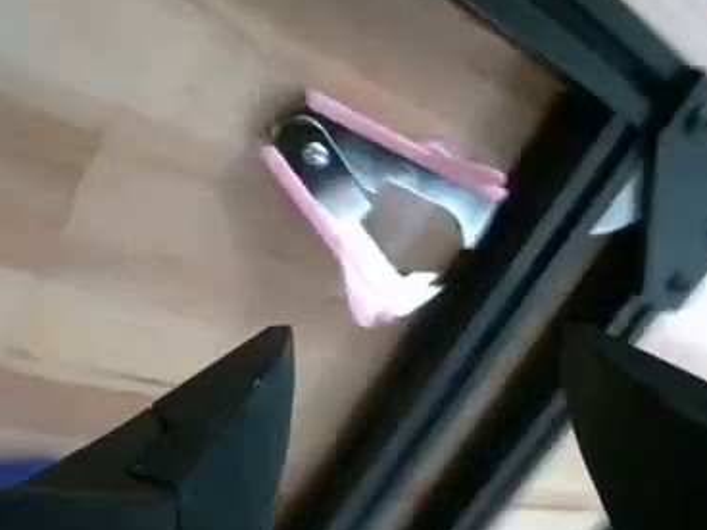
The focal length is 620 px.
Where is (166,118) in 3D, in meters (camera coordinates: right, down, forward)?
(-0.039, -0.031, 0.131)

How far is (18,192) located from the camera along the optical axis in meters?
0.13

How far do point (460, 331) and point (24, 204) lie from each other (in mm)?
112

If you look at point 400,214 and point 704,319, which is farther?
point 704,319

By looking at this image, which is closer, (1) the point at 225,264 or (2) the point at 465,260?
(1) the point at 225,264

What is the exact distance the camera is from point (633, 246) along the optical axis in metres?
0.19

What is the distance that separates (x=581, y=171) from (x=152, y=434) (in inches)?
5.10

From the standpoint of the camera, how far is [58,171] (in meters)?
0.13

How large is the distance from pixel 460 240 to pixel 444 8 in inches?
2.41

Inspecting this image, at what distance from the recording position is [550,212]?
0.16m

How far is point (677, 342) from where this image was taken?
0.825ft

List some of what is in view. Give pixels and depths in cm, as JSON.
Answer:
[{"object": "pink staple remover", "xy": [354, 152], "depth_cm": 13.8}]

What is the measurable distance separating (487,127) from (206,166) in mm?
73

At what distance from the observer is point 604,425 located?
8.9 cm

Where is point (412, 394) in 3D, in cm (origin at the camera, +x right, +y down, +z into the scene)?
(1.7, 3.8, 18.3)

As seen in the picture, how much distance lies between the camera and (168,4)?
12.0 centimetres

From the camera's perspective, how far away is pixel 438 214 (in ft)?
0.53

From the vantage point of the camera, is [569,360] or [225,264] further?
[225,264]
